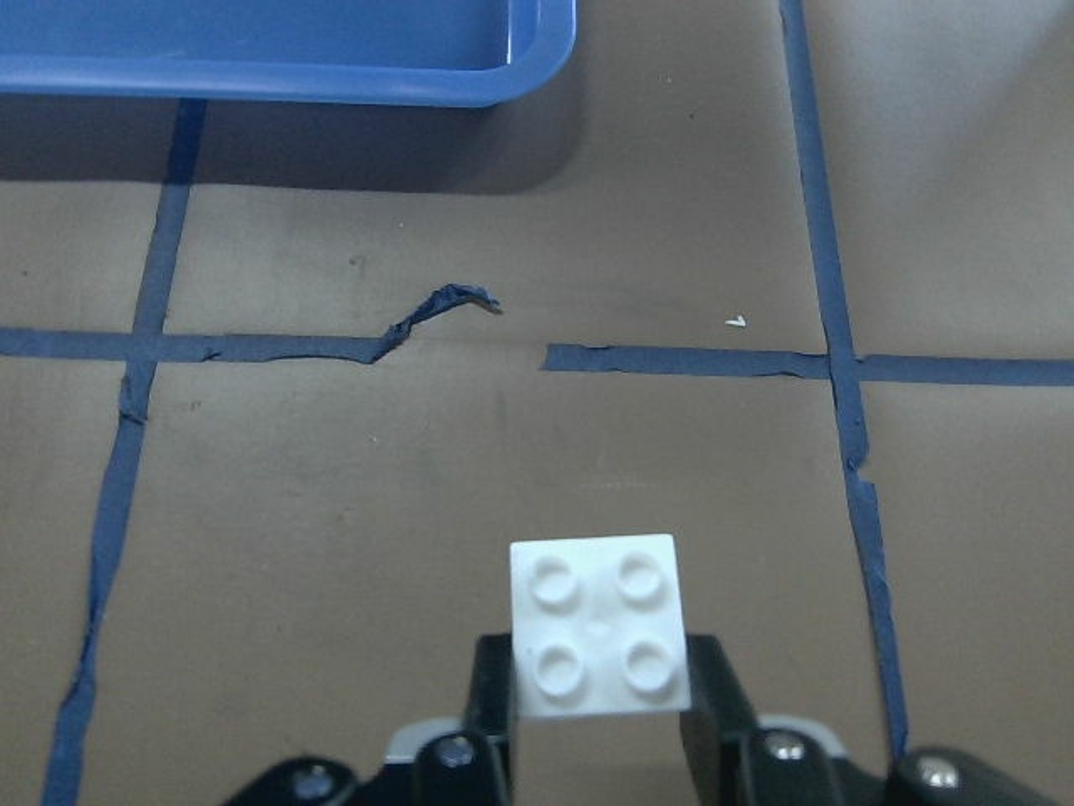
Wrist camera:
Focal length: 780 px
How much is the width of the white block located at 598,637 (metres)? 0.03
